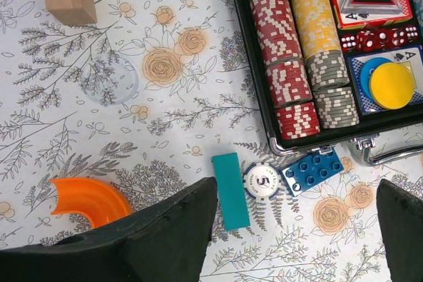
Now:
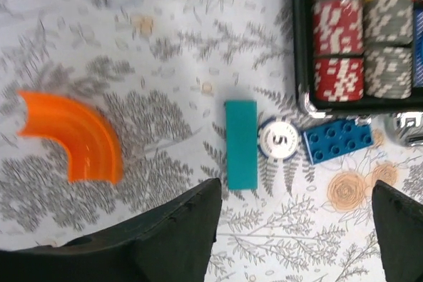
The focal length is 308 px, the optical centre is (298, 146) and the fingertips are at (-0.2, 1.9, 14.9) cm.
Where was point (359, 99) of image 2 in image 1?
[316, 133]
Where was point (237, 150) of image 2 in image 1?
[227, 195]
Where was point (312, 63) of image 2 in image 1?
[274, 113]
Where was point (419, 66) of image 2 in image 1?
[363, 98]
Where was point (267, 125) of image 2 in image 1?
[250, 171]
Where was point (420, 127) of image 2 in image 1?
[382, 147]
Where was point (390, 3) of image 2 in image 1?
[323, 56]
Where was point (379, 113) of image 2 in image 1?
[338, 141]
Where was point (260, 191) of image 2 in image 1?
[254, 228]
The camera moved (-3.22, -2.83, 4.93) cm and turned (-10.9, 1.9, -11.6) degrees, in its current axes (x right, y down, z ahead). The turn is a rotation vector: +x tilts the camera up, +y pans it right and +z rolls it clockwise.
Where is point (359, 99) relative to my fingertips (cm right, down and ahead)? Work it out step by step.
Match in image 1: (316, 133)
Lens distortion: small
With the camera's turn undone = (316, 133) rotated by (10.9, -1.9, 11.6) degrees = (314, 77)
Parallax in x = 314 - 359 = -45 px
Pixels from centre = 314 - 298 = 16 px
Depth = (focal length · move right - pixels from centre · move ahead) / parallax = (308 · (-3.22) - 16 · 4.93) / (-45) = (-991.76 - 78.88) / (-45) = -1070.64 / (-45) = 23.8 cm
Right of the camera = (x - centre x) · depth / focal length = (359 - 298) · 23.8 / 308 = 4.7 cm
Down from the camera = (y - centre y) · depth / focal length = (99 - 146) · 23.8 / 308 = -3.6 cm
From the fingertips = (right, down, depth) - fingertips = (4.7, -3.6, 23.8) - (-0.2, 1.9, 14.9) = (4.9, -5.5, 8.9) cm
Between the fingers? no
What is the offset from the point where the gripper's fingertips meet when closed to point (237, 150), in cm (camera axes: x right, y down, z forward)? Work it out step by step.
Match in image 1: (227, 195)
Lens distortion: small
With the camera's turn undone = (227, 195) rotated by (10.9, -1.9, 11.6) degrees = (214, 120)
Parallax in y = 120 - 150 = -30 px
Pixels from centre = 120 - 146 = -26 px
Depth = (focal length · move down - pixels from centre · move ahead) / parallax = (308 · (-2.83) - (-26) · 4.93) / (-30) = (-871.64 - (-128.18)) / (-30) = -743.46 / (-30) = 24.8 cm
Right of the camera = (x - centre x) · depth / focal length = (237 - 298) · 24.8 / 308 = -4.9 cm
Down from the camera = (y - centre y) · depth / focal length = (150 - 146) · 24.8 / 308 = 0.3 cm
From the fingertips = (right, down, depth) - fingertips = (-4.9, 0.3, 24.8) - (-0.2, 1.9, 14.9) = (-4.7, -1.6, 9.9) cm
Between the fingers? no
